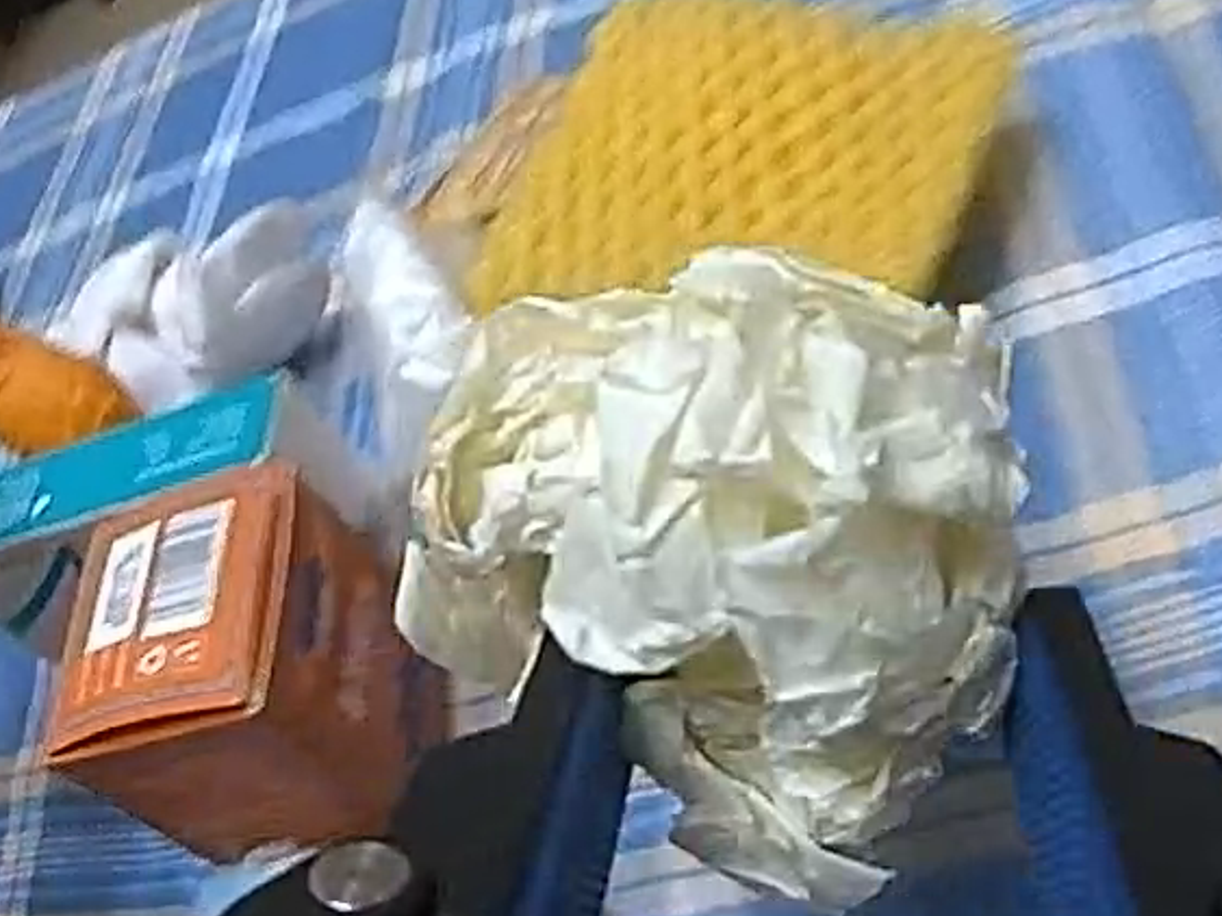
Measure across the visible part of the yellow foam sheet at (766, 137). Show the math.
Real size ≈ 8.2 cm
Edges: (537, 147), (995, 129)
Apparent size = √((995 - 537)² + (147 - 129)²) = 458 px
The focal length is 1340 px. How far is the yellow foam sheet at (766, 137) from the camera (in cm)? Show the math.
Distance = focal length × real size / apparent size = 1340 × 8.2 / 458 = 24.0 cm
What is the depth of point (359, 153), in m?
0.338
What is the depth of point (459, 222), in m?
0.272
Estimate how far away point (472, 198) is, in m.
0.273
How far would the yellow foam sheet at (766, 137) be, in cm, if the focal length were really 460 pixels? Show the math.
Distance = focal length × real size / apparent size = 460 × 8.2 / 458 = 8.2 cm
